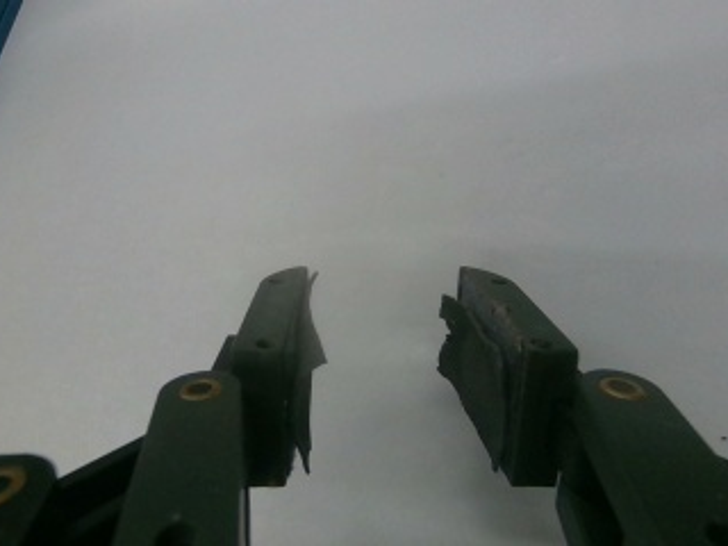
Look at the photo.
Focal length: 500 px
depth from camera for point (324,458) 0.126 m.
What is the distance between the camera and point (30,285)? 0.190 m.
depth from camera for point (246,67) 0.192 m.
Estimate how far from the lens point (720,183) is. 0.119 m.
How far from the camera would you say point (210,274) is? 0.161 m.
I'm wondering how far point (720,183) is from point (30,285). 0.229 m.
